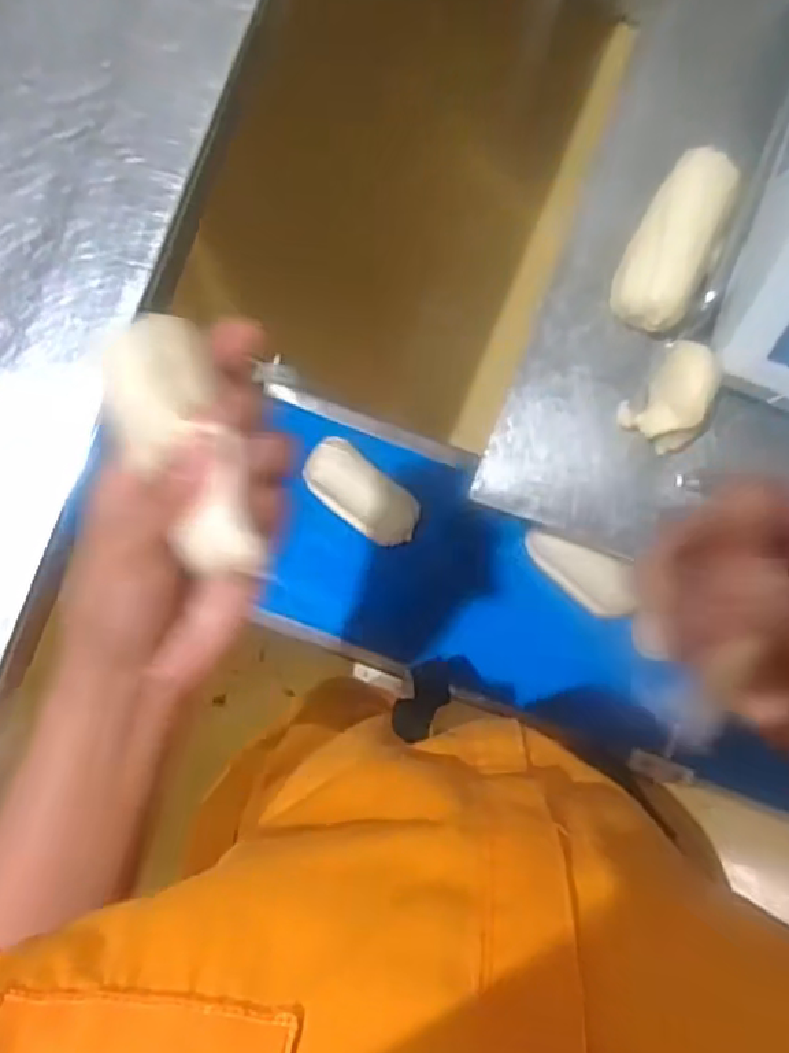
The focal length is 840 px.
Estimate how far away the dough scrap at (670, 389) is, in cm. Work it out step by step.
Edges: (712, 350), (645, 440)
Real size: about 5.7 cm
Apparent size = sqrt((712 - 645)^2 + (440 - 350)^2) = 112 px
Depth = focal length * real size / apparent size = 840 * 5.7 / 112 = 42.8 cm
